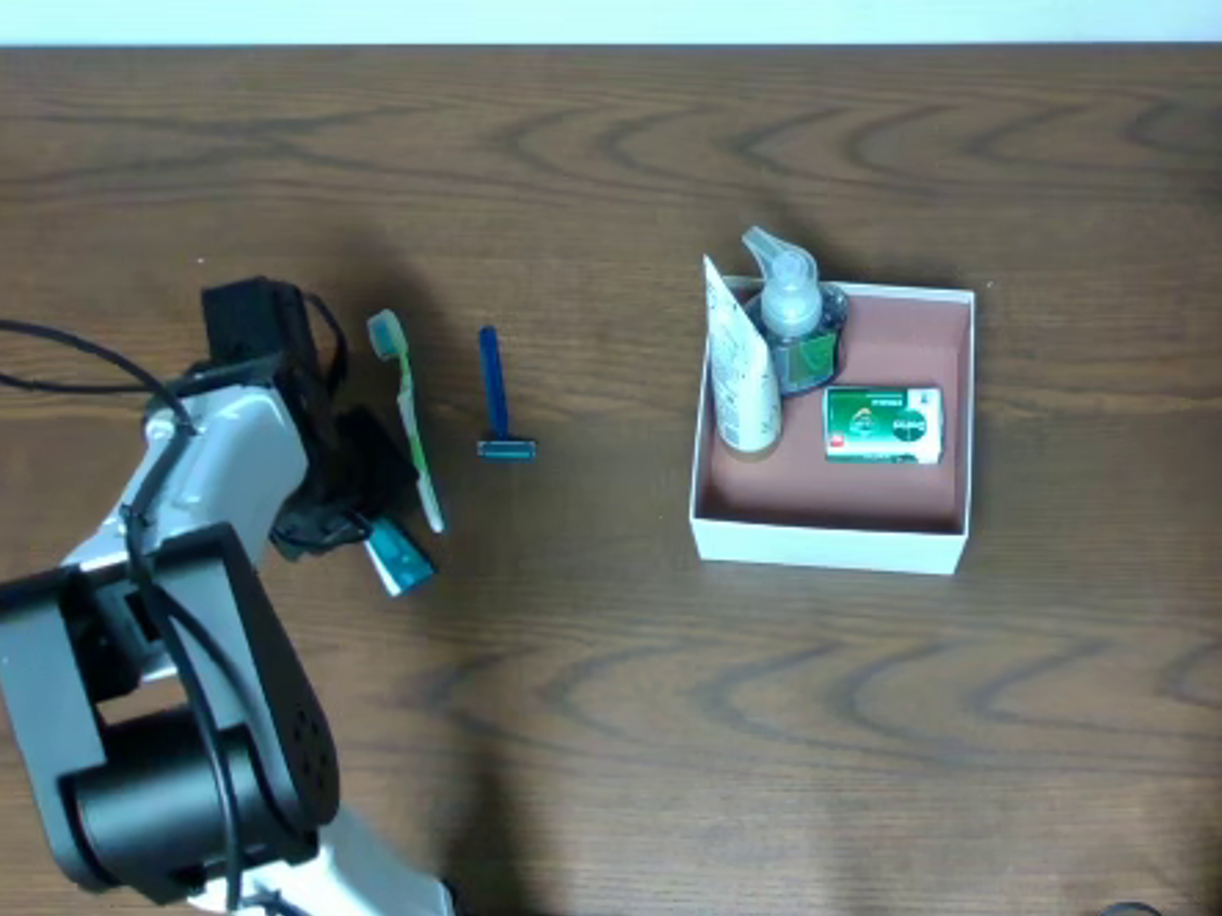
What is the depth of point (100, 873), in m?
0.48
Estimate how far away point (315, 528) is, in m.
0.84
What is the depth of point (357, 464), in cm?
80.7
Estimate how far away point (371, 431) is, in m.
0.85
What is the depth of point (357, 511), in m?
0.84
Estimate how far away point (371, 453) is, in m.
0.85
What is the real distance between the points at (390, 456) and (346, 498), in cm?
5.3
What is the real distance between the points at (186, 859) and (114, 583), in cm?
11.1
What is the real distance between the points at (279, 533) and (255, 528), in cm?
26.7
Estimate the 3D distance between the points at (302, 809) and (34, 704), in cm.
10.4
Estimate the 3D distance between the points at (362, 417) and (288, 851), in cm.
41.0
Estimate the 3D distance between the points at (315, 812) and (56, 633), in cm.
11.7
